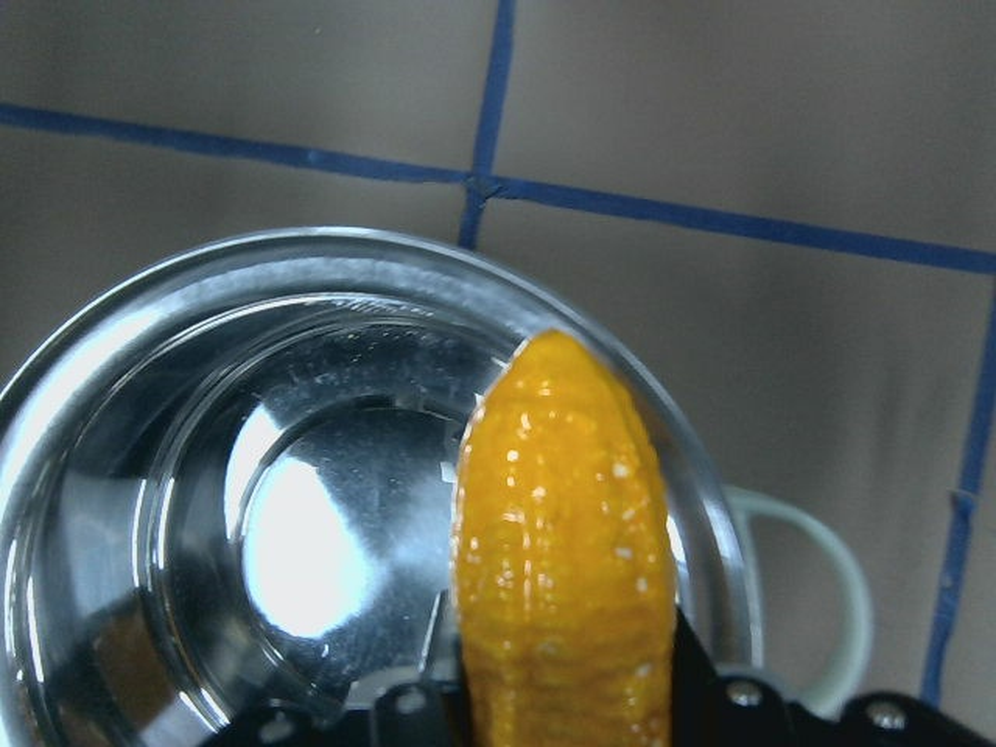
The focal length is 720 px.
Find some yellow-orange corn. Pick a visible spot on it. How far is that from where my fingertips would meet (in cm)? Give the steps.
Where the fingertips would meet: at (556, 639), depth ≈ 16.0 cm
Yellow-orange corn: at (562, 551), depth ≈ 12.0 cm
Ahead = object depth − fingertip depth = 12.0 − 16.0 = -4.0 cm
Right of the fingertips ≈ -0.2 cm
Down from the fingertips ≈ -3.0 cm
Total distance = √(ahead² + right² + down²) = √((-4.0)² + (-0.2)² + (-3.0)²) = 5.0 cm
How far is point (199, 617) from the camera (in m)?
0.253
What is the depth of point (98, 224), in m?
0.303
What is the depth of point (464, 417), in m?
0.254
